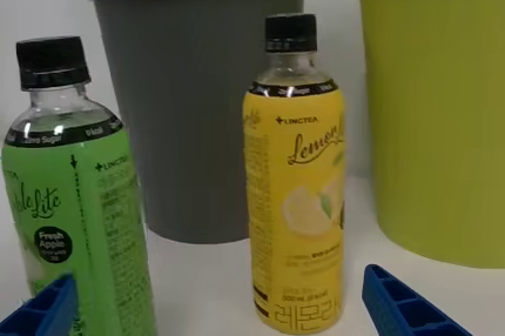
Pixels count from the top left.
the yellow bottle seen at (x=293, y=195) grasp width ... 61 mm
length (the yellow bottle seen at (x=293, y=195)) ... 204 mm
closer one (the gray bin seen at (x=202, y=107), the small green bottle seen at (x=82, y=242)) ... The small green bottle
closer: the yellow bottle seen at (x=293, y=195) or the light green bin seen at (x=439, y=107) ... The yellow bottle
Distance (the yellow bottle seen at (x=293, y=195), the light green bin seen at (x=439, y=107)) ... 144 mm
